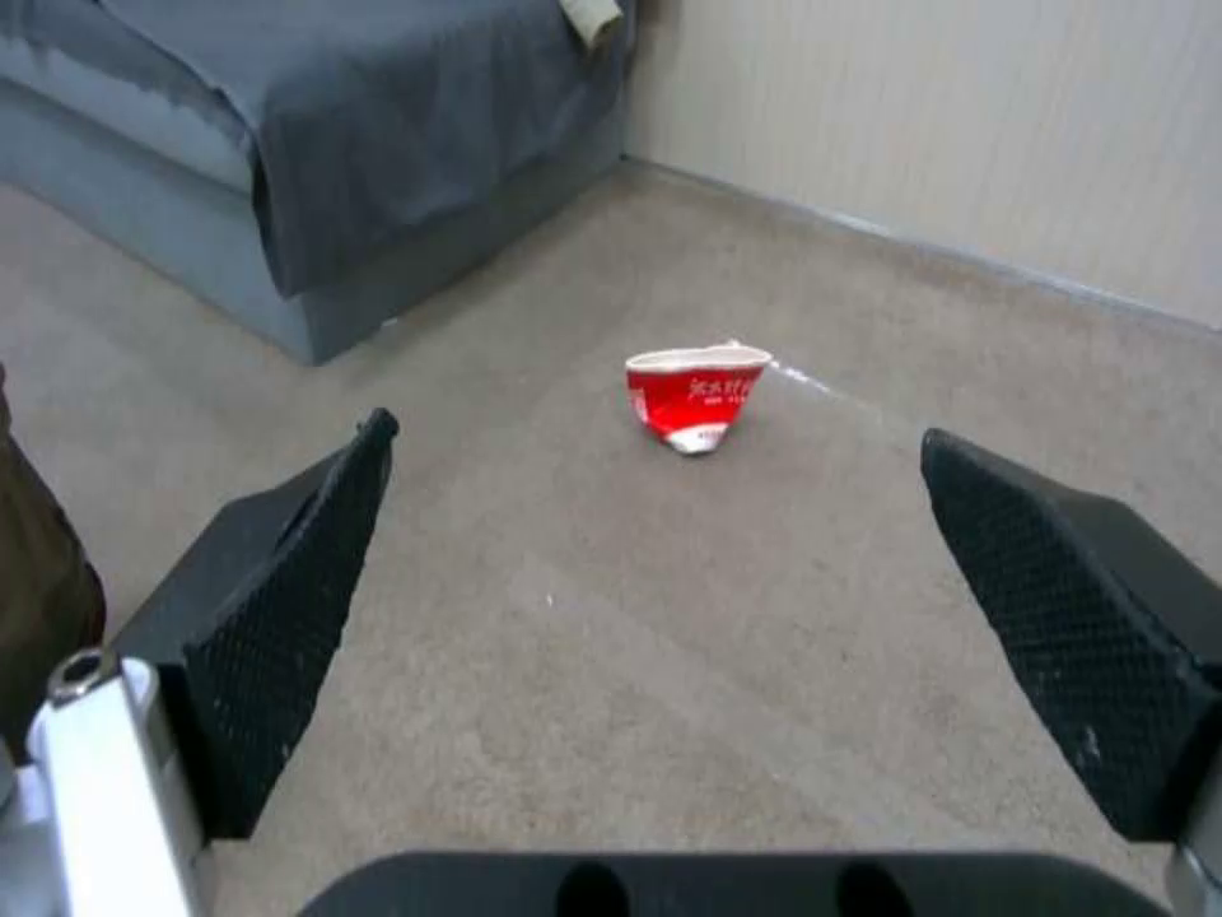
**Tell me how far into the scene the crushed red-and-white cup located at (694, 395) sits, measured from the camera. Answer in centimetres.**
around 68.0 centimetres

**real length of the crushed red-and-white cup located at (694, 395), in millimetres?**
around 133 millimetres

